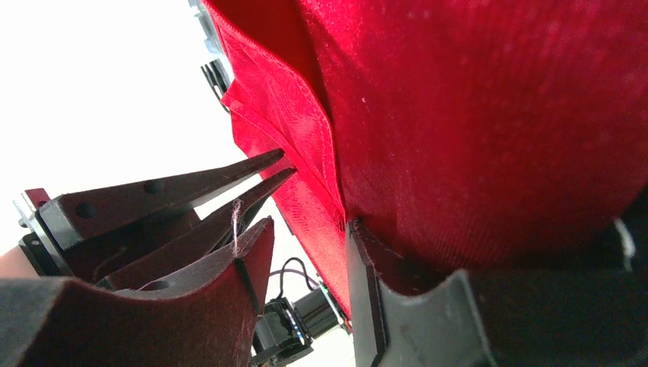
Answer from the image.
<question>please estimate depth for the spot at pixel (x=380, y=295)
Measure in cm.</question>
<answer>It's about 6.9cm away.</answer>
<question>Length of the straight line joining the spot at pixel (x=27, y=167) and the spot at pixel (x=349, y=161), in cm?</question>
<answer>Around 64.4cm.</answer>
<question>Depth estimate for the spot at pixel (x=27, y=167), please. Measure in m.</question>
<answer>I'd estimate 0.537m.</answer>
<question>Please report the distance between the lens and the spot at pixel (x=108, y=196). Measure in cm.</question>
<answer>It's roughly 15.4cm from the lens.</answer>
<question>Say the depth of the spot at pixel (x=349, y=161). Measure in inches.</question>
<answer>That's 5.0in.</answer>
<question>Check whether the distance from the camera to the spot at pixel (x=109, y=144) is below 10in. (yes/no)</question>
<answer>no</answer>
